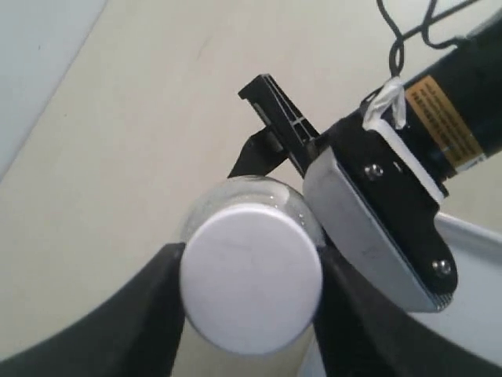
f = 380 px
1. Teleop here, how wide is the white bottle cap so I can set the jaws?
3.5 centimeters
2. How much distance separates the camera from the white bottle cap?
9.6 centimeters
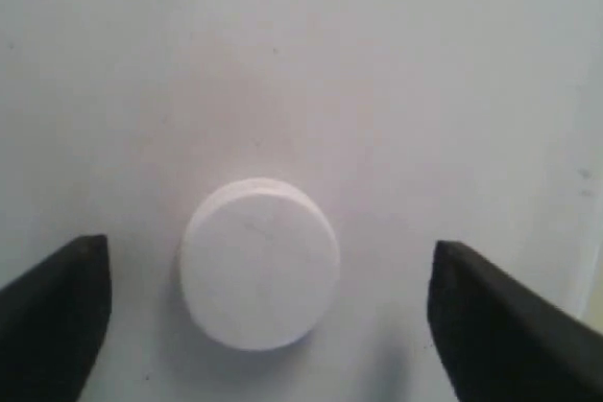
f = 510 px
3. How much distance separates the camera from the white bottle cap?
12.3 centimeters
